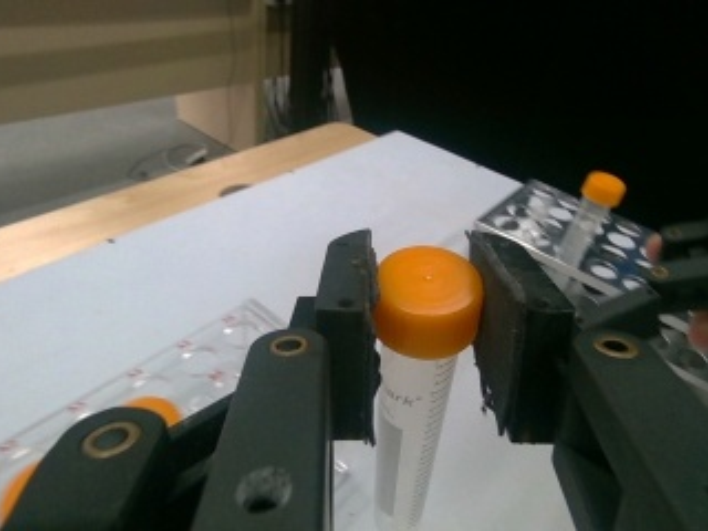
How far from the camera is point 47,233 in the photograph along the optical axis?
16.81 inches

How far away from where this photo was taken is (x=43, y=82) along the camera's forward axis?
134.7 cm

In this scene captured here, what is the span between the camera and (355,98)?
1556mm

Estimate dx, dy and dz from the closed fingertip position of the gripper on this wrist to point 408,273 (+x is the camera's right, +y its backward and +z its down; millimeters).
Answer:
(-3, 15, 0)

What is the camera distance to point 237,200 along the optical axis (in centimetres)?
46.2

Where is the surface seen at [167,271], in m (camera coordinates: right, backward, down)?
(-0.142, -0.370, 0.004)

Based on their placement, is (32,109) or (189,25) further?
(189,25)

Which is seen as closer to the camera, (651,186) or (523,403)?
(523,403)

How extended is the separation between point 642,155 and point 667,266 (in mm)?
939

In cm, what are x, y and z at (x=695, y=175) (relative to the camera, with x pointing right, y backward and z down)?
(66.0, -89.6, -17.3)

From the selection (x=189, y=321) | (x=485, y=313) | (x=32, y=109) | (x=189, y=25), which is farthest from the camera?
(x=189, y=25)

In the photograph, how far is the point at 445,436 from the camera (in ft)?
0.917

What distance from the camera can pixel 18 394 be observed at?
273mm

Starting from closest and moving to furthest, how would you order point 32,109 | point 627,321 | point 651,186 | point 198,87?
point 627,321
point 651,186
point 32,109
point 198,87

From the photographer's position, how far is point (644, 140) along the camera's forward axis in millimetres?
938

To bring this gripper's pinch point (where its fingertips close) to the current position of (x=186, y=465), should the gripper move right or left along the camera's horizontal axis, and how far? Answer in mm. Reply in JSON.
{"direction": "left", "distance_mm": 37}

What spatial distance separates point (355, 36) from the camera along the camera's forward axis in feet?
4.724

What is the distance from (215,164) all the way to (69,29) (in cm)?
110.6

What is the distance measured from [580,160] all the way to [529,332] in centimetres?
112.3

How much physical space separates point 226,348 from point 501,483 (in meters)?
0.165

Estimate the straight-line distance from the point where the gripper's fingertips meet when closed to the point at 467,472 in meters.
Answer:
0.194

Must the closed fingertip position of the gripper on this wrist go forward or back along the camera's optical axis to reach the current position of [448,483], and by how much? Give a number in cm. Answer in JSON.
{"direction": "forward", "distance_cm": 14.5}

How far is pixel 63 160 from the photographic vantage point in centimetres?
190.4

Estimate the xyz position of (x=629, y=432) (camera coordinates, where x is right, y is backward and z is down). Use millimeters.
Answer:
(32, -53, 19)

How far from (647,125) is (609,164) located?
0.112 m

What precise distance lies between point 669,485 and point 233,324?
21.1 centimetres
